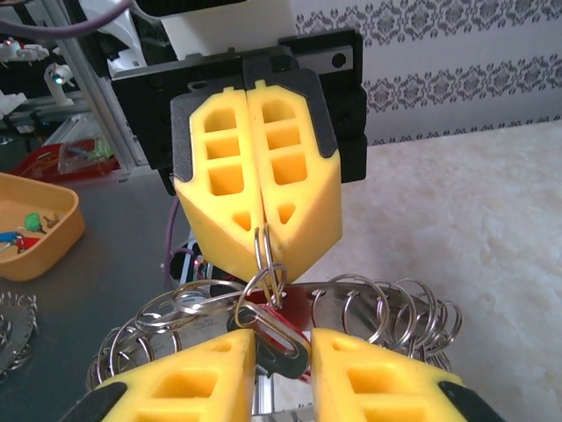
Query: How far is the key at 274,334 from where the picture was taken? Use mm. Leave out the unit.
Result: 98
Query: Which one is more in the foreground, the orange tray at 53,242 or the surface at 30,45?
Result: orange tray at 53,242
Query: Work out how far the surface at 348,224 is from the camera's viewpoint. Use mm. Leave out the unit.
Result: 531
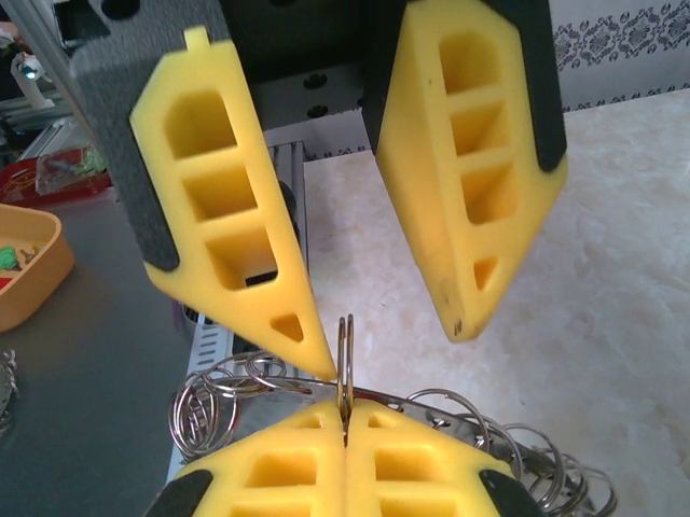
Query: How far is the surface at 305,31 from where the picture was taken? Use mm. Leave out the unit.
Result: 99
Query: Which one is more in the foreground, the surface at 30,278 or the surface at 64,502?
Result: surface at 64,502
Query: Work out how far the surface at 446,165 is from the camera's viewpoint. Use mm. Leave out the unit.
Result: 77
